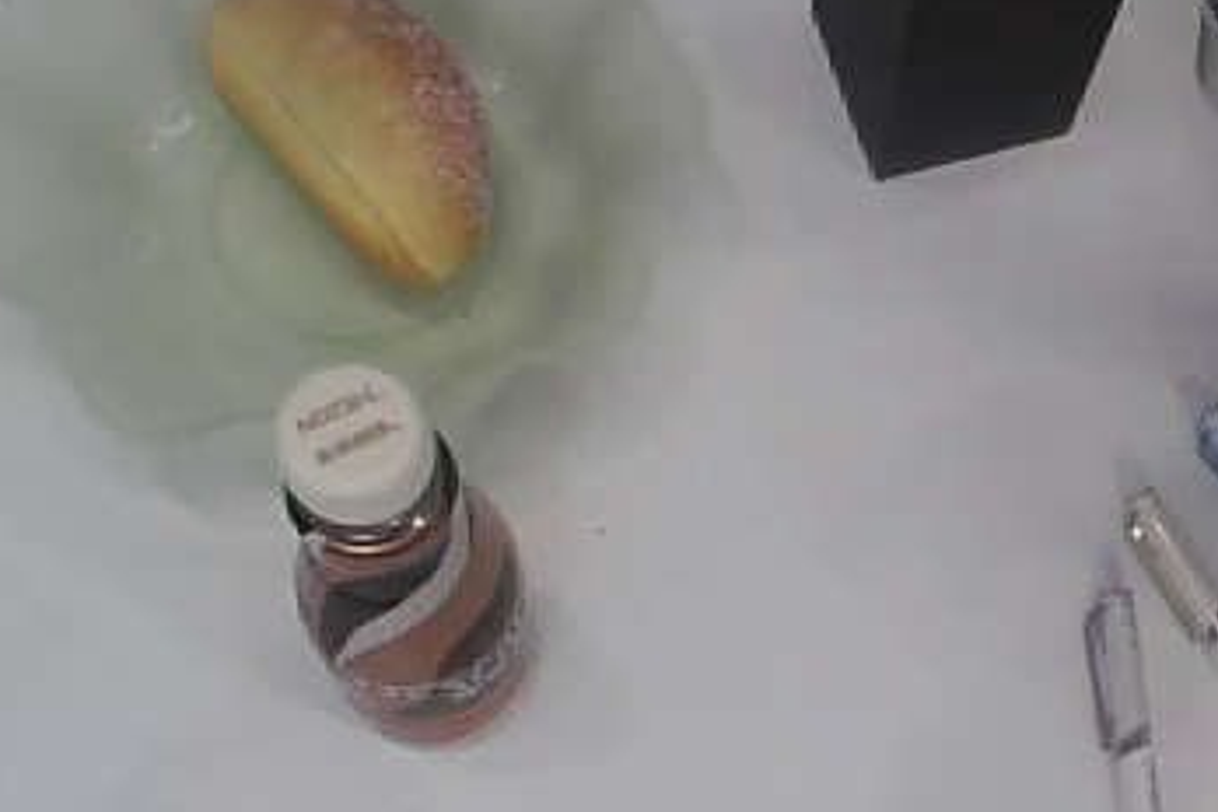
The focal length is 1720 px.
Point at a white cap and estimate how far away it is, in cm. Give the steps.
Pixel: (358, 446)
Opposite edges: (357, 365), (357, 526)
Apparent span = 526 − 365 = 161 px
True span ≈ 3.4 cm
Distance = focal length × true span ÷ apparent span = 1720 × 3.4 ÷ 161 = 36.3 cm
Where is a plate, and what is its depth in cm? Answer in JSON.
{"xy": [117, 208], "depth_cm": 53.7}
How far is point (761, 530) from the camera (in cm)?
53.7
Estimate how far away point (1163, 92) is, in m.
0.600
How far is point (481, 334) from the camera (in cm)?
54.7
